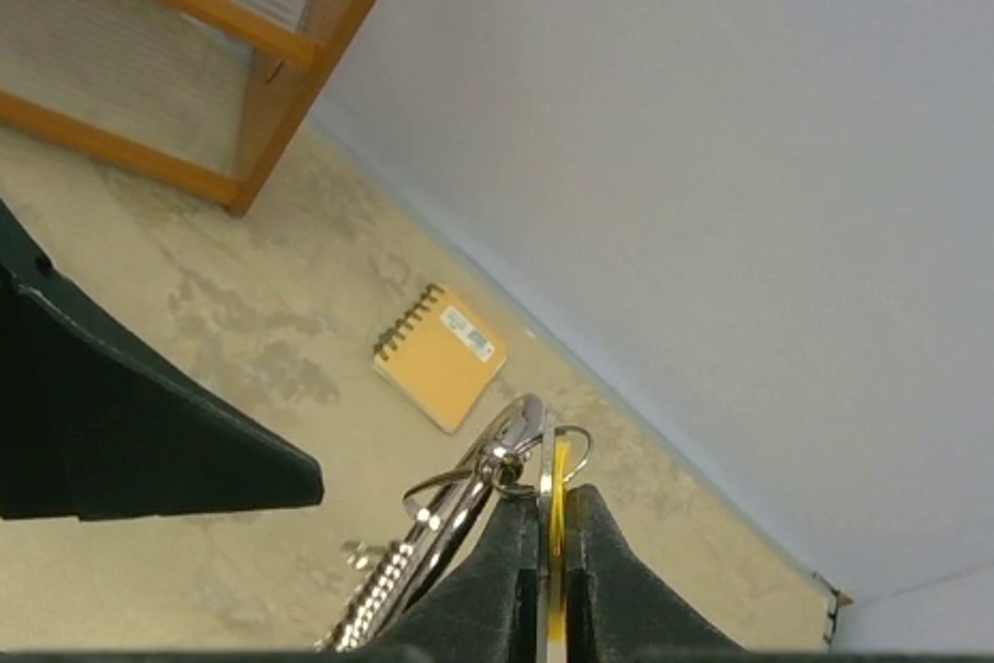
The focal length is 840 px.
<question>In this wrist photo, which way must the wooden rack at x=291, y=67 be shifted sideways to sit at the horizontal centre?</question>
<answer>Right</answer>
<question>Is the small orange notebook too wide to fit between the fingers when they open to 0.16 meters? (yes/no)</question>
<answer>No</answer>
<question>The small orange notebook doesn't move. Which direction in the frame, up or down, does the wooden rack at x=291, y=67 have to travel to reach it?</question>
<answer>Down</answer>
